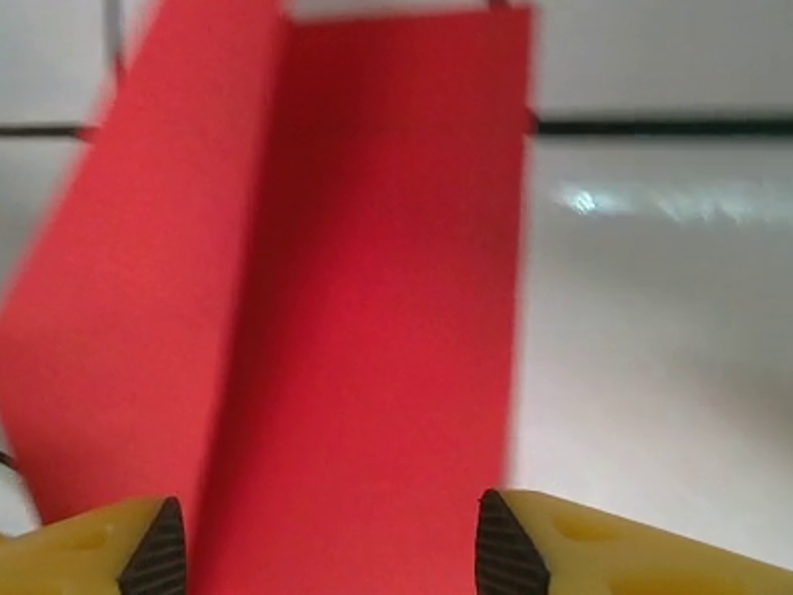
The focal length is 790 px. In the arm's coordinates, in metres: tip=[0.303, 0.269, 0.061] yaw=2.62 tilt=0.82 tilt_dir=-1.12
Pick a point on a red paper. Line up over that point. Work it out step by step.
Red paper: at (311, 389)
Where the gripper would land: (520, 443)
Gap right in the image ≈ -0.044 m
Gap up in the image ≈ 0.004 m
Image right, in the arm's axes = (cos(yaw), sin(yaw)) = (cos(2.62), sin(2.62)) = (-0.867, 0.498)
Image up, in the arm's axes = (-sin(yaw), cos(yaw)) = (-0.498, -0.867)
Move = gap right × image right + gap up × image up = -0.044 × (-0.867, 0.498) + 0.004 × (-0.498, -0.867) = (0.036, -0.025) m
Target = tip + move = (0.303, 0.269) + (0.036, -0.025) = (0.339, 0.244) m
Distance to move = √(0.036² + (-0.025)²) = 0.044 m
Lined up already (within 0.02 m)? 0.044 ≥ 0.02, so no
